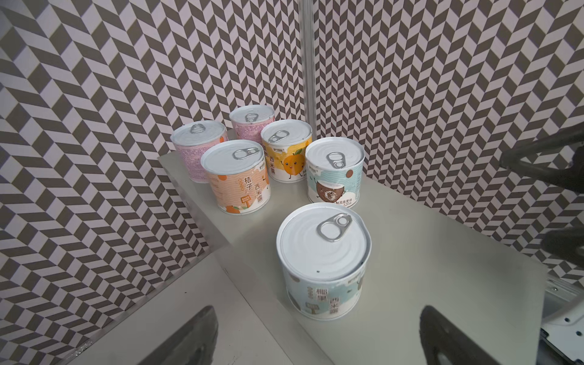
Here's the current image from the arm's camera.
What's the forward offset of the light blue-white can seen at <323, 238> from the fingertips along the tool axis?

About 7.2 cm.

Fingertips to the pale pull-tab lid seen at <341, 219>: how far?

About 9.5 cm.

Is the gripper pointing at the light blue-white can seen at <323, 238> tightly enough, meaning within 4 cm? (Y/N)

Y.

